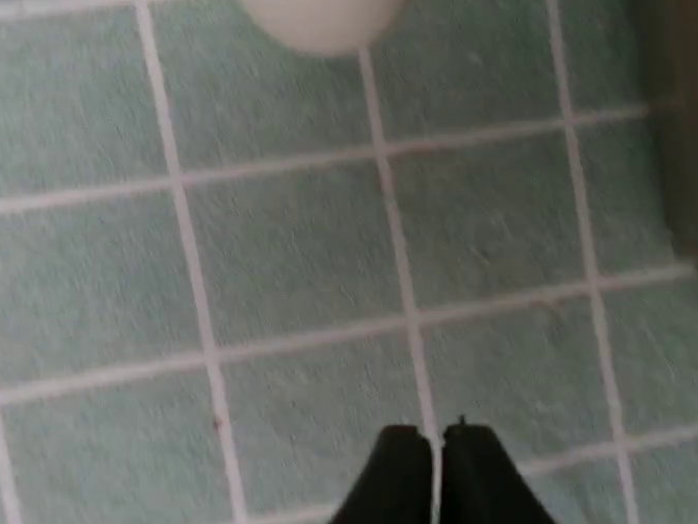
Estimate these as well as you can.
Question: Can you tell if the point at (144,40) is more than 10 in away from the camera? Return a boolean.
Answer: False

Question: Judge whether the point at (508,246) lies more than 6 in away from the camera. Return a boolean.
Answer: True

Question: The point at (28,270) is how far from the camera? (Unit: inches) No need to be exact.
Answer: 8

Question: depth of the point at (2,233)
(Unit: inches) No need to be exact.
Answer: 8

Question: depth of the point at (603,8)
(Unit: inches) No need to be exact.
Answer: 9

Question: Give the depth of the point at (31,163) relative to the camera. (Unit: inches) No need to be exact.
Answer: 8

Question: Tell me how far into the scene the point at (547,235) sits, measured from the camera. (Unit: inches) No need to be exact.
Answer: 9

